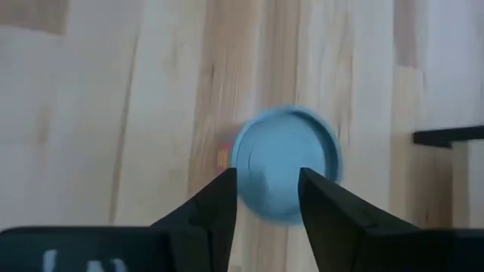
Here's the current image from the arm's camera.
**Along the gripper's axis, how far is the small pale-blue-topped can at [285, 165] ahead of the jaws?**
2.6 cm or so.

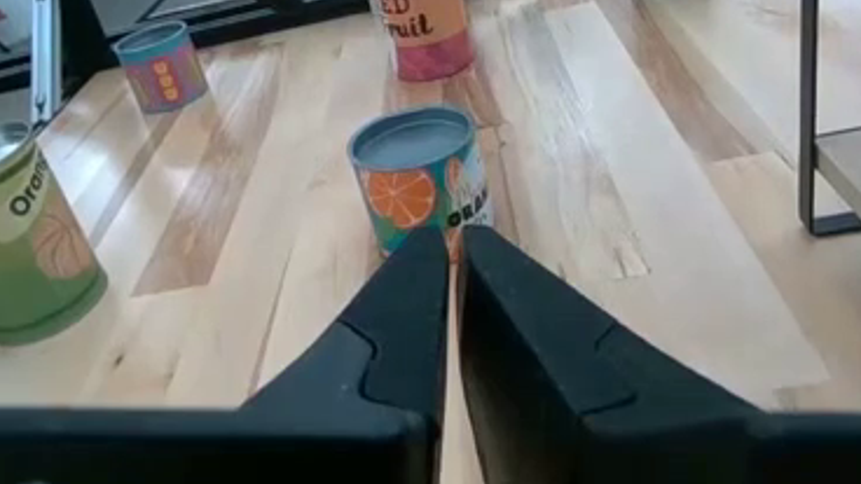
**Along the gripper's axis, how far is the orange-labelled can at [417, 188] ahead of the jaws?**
21.9 cm or so.

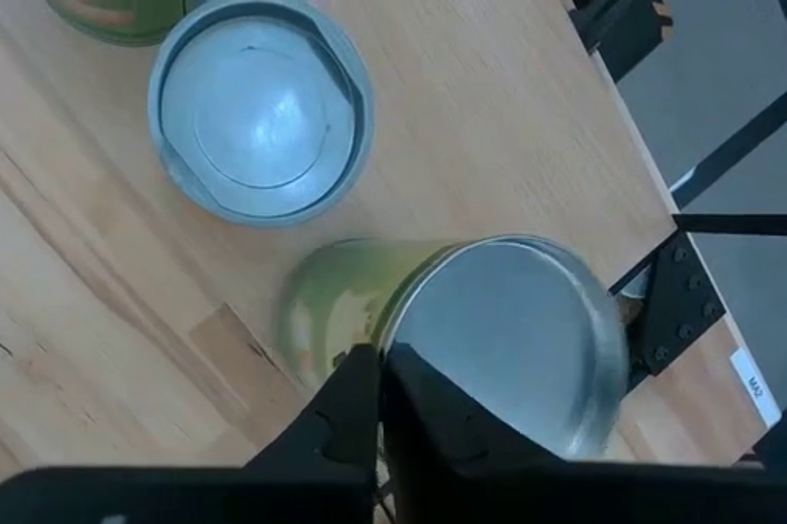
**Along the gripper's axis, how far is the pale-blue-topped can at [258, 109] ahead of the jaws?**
5.1 cm or so.

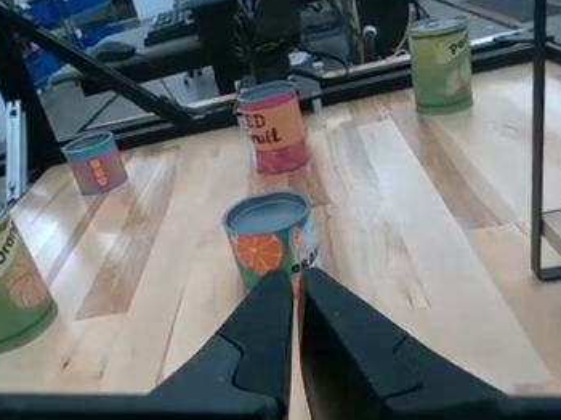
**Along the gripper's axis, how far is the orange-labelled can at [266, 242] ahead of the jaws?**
21.9 cm or so.

